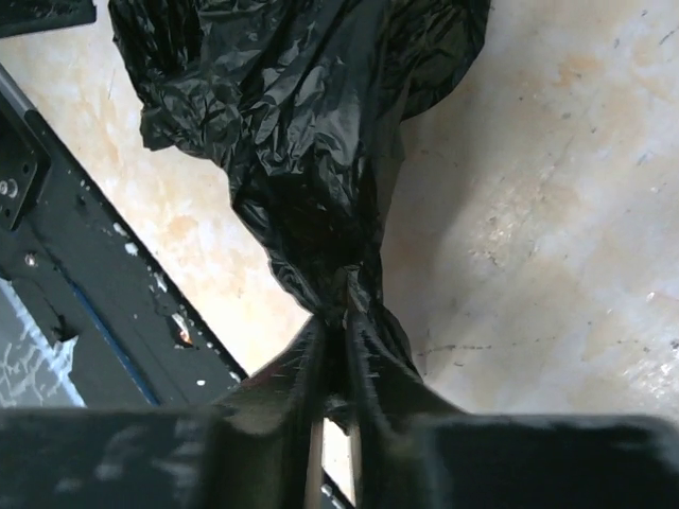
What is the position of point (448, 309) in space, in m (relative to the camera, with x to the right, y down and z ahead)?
(0.047, 0.023, 0.196)

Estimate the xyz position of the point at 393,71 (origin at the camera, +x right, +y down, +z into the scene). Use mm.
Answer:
(17, -59, 149)

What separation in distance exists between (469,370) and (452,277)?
4.0 centimetres

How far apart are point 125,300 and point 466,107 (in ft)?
0.768

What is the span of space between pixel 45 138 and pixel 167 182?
0.127 metres

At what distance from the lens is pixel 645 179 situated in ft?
0.519

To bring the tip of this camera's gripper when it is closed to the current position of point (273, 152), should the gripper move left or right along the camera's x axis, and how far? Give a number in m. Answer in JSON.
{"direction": "left", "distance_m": 0.020}

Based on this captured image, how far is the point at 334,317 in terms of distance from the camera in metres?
0.134

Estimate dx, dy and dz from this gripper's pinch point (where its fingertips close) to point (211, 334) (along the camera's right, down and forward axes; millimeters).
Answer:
(-73, 25, 116)

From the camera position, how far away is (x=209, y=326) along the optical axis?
0.873 ft

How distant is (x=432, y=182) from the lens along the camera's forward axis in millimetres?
196

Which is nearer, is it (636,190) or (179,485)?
(179,485)

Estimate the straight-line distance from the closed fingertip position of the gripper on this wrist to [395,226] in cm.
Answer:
7.0

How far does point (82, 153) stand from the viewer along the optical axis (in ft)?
1.013

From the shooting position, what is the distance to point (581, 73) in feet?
0.543

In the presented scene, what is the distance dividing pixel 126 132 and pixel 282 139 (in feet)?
0.612

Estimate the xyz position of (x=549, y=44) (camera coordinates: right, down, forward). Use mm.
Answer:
(79, -79, 170)

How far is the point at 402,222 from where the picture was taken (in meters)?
0.203

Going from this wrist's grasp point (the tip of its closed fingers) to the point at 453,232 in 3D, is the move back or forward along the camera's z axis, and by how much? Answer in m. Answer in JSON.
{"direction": "forward", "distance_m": 0.044}

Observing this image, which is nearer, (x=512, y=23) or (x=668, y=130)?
(x=668, y=130)

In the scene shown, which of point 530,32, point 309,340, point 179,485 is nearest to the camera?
point 179,485

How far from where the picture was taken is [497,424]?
0.106 feet

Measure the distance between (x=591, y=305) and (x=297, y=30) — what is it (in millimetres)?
142

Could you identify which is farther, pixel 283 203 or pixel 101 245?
pixel 101 245

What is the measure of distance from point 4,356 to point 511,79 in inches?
16.03

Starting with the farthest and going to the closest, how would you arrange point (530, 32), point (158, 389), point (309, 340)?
point (158, 389), point (530, 32), point (309, 340)

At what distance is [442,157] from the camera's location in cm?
19.3
